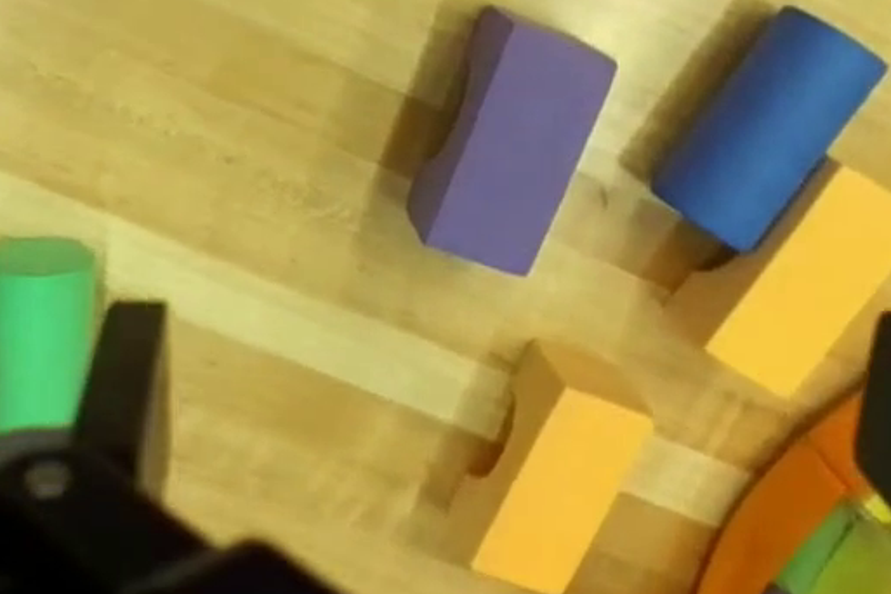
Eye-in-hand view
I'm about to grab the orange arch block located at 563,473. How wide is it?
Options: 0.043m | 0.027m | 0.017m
0.043m

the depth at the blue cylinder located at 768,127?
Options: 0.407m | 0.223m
0.407m

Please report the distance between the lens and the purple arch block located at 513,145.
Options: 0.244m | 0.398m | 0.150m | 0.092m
0.398m

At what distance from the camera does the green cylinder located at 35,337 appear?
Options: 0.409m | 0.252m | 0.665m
0.409m

